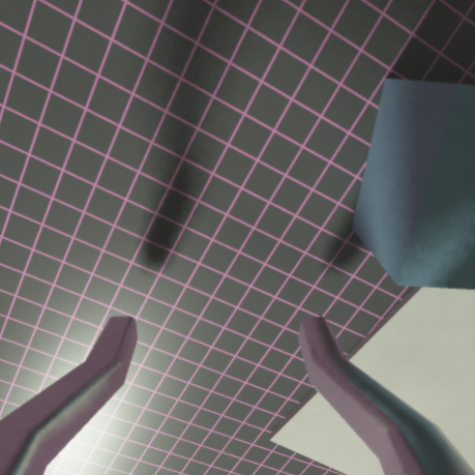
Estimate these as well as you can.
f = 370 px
Say whether the arm needs to shift left or right to align with pixel (300, 404). Reply in plain English.
=> For pixel (300, 404), it's right.
lateral delta fingertips to the block
Give it in cm. Reply in plain English.
=> It's 5.5 cm right.
From the wrist camera's point of view, how high or low is the block relative to the gripper's aim? Give it in cm. Reply in plain English.
=> Nudge it 5.8 cm up.
Estimate how much forward motion is left before the fingertips come level with pixel (300, 404). Give it in cm. Reply in plain English.
=> About 1.2 cm along the axis.
In the end effector's frame, what is the left/right and up/down move toward pixel (40, 185)? Give it in cm. Reply in plain English.
=> 5.6 cm left and 4.7 cm up, then it's aligned.
left or right of the jaws: pixel (26, 333)
Reply in plain English.
=> For pixel (26, 333), it's left.
What depth does the camera see the block at? Give it in cm. Reply in plain English.
=> The depth is 8.5 cm.
